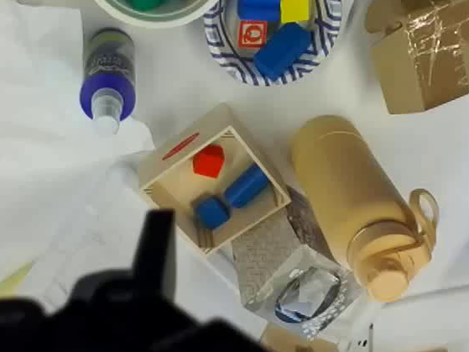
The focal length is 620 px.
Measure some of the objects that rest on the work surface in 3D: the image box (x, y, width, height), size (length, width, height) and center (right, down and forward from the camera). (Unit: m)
1. purple glue bottle: [80, 29, 56, 105], [0.048, 0.039, 0.184], [-0.122, -0.100, 0.598] m
2. tan water bottle: [291, 116, 148, 186], [0.105, 0.080, 0.244], [0.137, 0.017, 0.672] m

